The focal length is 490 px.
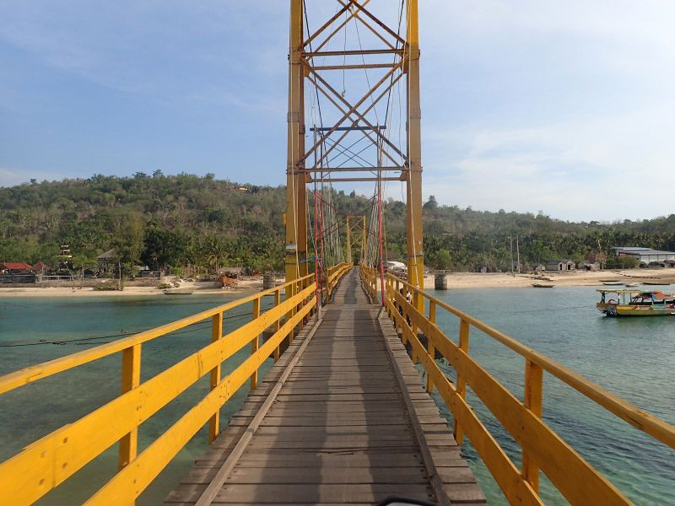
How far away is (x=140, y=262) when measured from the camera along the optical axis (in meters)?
77.1

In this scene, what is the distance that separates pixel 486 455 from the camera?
9.94ft

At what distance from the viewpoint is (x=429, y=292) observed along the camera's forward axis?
2591 inches

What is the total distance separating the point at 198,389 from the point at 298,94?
873 centimetres

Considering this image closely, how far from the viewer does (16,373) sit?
1667mm

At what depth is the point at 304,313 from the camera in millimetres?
10172

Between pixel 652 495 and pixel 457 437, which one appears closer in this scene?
pixel 457 437

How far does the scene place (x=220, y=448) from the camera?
149 inches

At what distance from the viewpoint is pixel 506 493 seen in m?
2.66

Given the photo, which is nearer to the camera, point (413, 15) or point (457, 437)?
point (457, 437)

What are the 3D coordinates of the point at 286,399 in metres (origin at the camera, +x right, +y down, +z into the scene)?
(-0.55, 1.58, 5.25)

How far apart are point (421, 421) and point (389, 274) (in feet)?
26.4

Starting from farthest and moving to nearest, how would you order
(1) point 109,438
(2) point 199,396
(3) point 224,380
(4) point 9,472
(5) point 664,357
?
(5) point 664,357
(2) point 199,396
(3) point 224,380
(1) point 109,438
(4) point 9,472

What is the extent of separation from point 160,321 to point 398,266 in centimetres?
3109

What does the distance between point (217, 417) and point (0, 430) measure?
10168 millimetres

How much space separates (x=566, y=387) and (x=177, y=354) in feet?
47.6

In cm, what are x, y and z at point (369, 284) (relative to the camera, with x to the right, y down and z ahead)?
(129, 128, 1956)

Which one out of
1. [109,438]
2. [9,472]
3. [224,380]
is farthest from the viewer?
[224,380]

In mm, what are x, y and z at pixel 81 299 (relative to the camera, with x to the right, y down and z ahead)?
(-30442, 5508, 57938)

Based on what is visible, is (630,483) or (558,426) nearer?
(630,483)

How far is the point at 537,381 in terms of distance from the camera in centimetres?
246

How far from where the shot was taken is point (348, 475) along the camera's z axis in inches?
132

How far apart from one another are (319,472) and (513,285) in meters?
73.8
